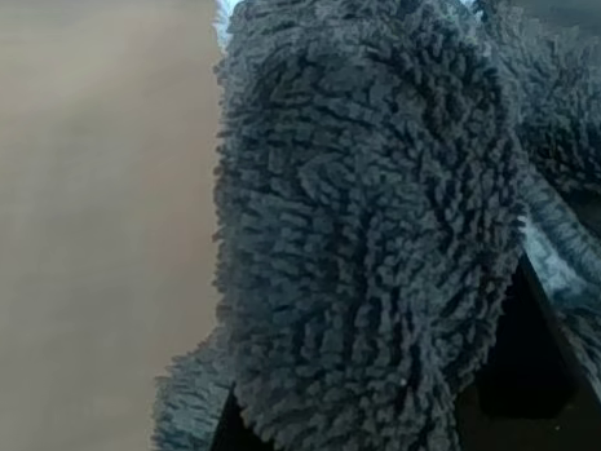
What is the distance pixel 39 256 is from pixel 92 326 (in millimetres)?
21

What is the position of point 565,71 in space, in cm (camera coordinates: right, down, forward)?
(4.7, -2.7, 14.8)

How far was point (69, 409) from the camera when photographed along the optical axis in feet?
0.68

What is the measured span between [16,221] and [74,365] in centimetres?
3.7

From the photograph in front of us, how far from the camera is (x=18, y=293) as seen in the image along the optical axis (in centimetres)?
20.3

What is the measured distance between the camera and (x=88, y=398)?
20.7cm

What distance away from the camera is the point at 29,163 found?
19.4 centimetres

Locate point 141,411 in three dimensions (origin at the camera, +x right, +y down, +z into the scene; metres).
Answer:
(-0.039, 0.045, 0.207)

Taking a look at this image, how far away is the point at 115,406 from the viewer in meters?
0.21

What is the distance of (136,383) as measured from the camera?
206 millimetres

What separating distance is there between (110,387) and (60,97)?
7.1 cm

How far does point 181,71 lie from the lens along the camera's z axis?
18.5cm

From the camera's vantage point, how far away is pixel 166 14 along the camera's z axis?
7.18 inches

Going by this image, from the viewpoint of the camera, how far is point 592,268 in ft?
0.49

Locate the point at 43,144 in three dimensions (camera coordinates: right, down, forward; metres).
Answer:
(-0.058, -0.019, 0.192)
